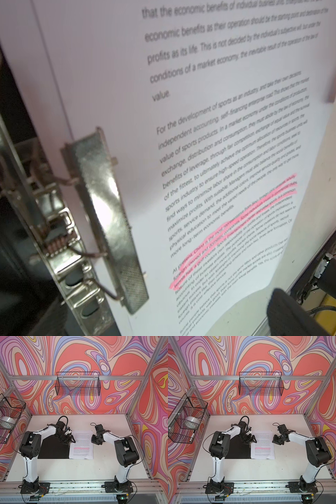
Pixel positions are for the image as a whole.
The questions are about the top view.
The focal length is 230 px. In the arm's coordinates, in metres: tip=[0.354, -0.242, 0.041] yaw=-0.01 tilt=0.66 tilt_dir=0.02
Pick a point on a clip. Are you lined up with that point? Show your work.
Clip: pixel (105, 222)
Where the gripper would land if it went straight down: (124, 264)
Offset right in the picture ≈ -0.016 m
Offset up in the picture ≈ 0.045 m
Picture right, in the arm's axes = (cos(yaw), sin(yaw)) = (cos(-0.01), sin(-0.01)) = (1.000, -0.010)
Picture up, in the arm's axes = (-sin(yaw), cos(yaw)) = (0.010, 1.000)
Move = offset right × picture right + offset up × picture up = -0.016 × (1.000, -0.010) + 0.045 × (0.010, 1.000) = (-0.016, 0.045) m
Goal = tip + move = (0.354, -0.242) + (-0.016, 0.045) = (0.338, -0.197) m
Length of the move = √((-0.016)² + 0.045²) = 0.048 m
Lined up (within 0.02 m)? 0.048 ≥ 0.02, so no
